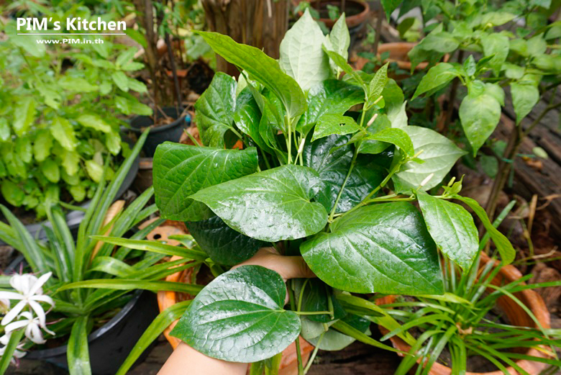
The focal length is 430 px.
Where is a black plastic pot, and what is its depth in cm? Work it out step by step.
Location: (160, 130)
Edge pixels: (128, 129), (190, 119)
Size in pixels = √((190 − 128)² + (129 − 119)²) = 63 px
True size ≈ 17.6 cm
Depth = focal length × true size / size in pixels = 430 × 17.6 / 63 = 120.1 cm
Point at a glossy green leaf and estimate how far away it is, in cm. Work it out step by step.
Location: (377, 252)
Edge pixels: (300, 247), (436, 255)
Size in pixels = √((436 − 300)² + (255 − 247)²) = 136 px
True size ≈ 13.6 cm
Depth = focal length × true size / size in pixels = 430 × 13.6 / 136 = 43.0 cm
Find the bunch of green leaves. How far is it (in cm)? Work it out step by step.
Location: (309, 198)
Edge pixels: (300, 371), (303, 14)
Size in pixels = √((303 − 300)² + (371 − 14)²) = 357 px
True size ≈ 38.7 cm
Depth = focal length × true size / size in pixels = 430 × 38.7 / 357 = 46.6 cm
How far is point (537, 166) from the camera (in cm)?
99.9
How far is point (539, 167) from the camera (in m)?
0.995
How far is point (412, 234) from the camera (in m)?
0.434
